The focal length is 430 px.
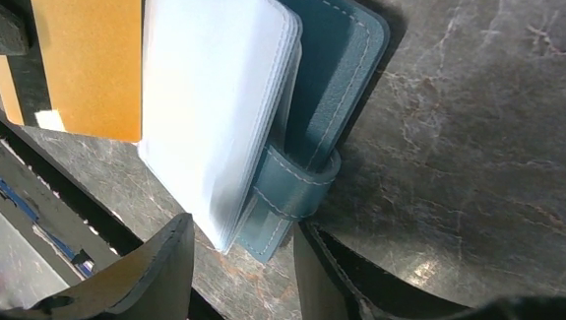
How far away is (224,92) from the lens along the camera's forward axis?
0.126 meters

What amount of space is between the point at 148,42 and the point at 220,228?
2.77 inches

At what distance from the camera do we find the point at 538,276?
112 millimetres

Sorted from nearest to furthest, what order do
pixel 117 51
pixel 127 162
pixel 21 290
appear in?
pixel 117 51 → pixel 127 162 → pixel 21 290

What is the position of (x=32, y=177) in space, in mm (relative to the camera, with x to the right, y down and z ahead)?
(-185, 13, 299)

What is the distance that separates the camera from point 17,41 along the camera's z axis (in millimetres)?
133

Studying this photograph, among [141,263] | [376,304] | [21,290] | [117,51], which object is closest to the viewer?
[376,304]

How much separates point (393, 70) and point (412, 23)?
0.012 meters

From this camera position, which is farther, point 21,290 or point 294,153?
point 21,290

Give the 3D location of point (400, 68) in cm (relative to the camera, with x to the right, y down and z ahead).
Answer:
(2.9, -2.3, 10.8)

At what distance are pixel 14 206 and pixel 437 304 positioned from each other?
0.369 m

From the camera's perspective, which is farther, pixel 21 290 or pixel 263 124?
pixel 21 290

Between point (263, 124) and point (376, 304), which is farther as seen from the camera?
point (263, 124)

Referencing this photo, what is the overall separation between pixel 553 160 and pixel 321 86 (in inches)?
2.20

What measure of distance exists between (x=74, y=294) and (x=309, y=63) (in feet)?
0.258

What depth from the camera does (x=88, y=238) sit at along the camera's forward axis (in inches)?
11.32

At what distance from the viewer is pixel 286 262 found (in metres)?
0.169

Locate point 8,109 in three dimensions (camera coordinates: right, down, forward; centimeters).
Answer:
(-10.7, -2.0, 15.7)

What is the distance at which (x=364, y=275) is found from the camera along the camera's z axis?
9.0 centimetres

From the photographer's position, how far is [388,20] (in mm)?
105

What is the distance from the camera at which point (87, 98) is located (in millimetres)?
156

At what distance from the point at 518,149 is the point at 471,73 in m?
0.020

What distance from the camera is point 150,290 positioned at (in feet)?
0.259
